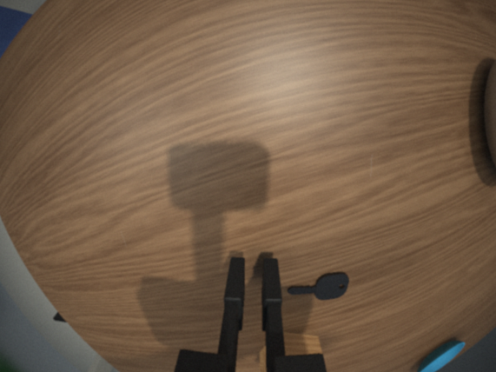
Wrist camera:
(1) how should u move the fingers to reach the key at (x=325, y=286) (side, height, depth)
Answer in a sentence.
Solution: Using the gripper's own axes, the move from the fingertips to the key at (x=325, y=286) is 0.045 meters to the right, 0.019 meters down and 0.007 meters forward.
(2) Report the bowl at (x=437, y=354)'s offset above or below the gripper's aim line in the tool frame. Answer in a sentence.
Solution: In the end effector frame, the vertical misalignment between the approach axis and the bowl at (x=437, y=354) is 0.186 meters down.
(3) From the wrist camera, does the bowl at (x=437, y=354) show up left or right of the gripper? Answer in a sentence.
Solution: From the hand's current position, the bowl at (x=437, y=354) is to the right.
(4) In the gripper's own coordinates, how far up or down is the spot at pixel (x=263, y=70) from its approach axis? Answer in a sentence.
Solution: Relative to where the jaws point in the wrist view, the spot at pixel (x=263, y=70) is 0.101 meters up.
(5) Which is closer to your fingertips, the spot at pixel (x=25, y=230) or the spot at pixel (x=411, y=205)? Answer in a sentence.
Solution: Given the spot at pixel (x=25, y=230) and the spot at pixel (x=411, y=205), the closer one to the gripper is the spot at pixel (x=411, y=205).
